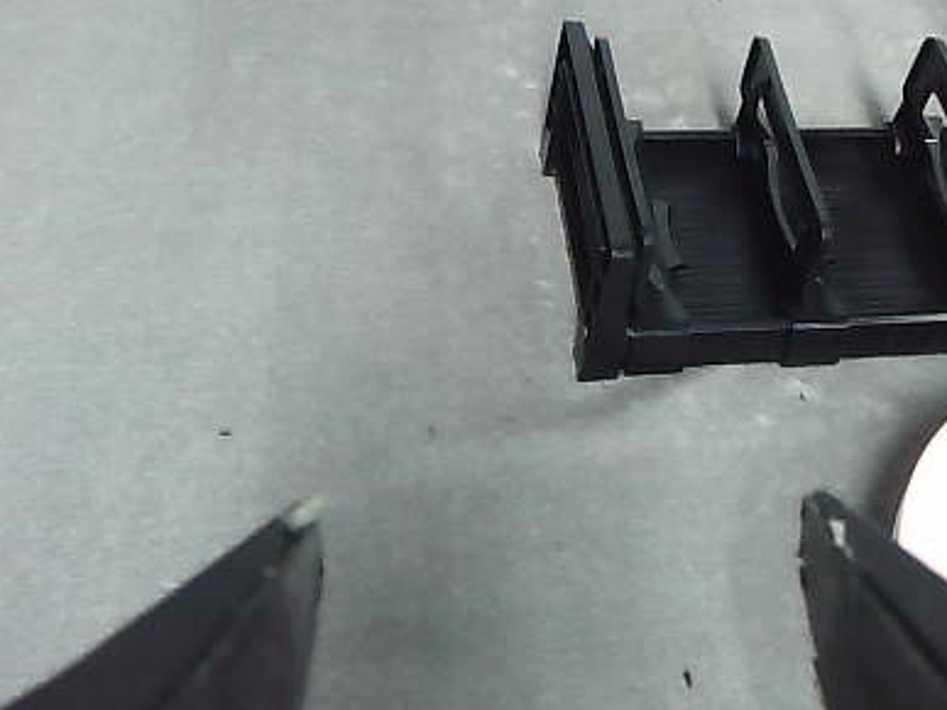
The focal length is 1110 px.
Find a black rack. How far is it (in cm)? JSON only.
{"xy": [767, 238], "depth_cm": 46.7}
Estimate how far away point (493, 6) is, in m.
0.55
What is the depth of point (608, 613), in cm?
37.3
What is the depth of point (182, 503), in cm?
37.7
